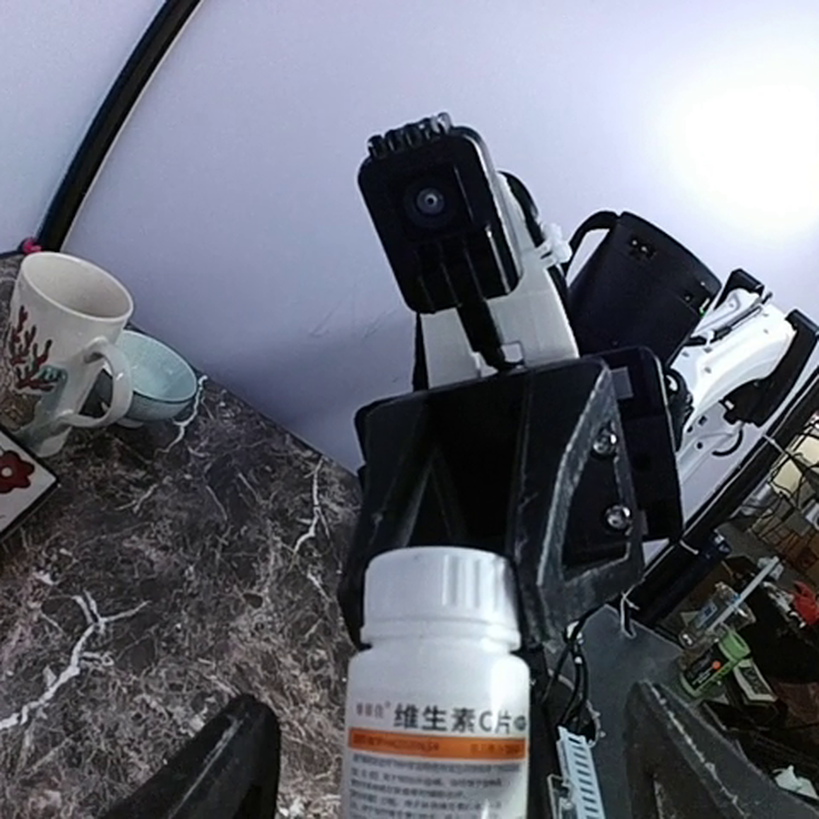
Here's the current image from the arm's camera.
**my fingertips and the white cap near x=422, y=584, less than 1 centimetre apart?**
no

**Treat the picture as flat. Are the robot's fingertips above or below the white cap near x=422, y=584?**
In the picture, the robot's fingertips are below the white cap near x=422, y=584.

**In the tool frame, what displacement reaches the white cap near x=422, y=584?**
The gripper should go 0.005 metres to the left, 0.022 metres up and 0.013 metres forward.

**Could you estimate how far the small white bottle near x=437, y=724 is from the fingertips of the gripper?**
My estimate: 0.012 metres.

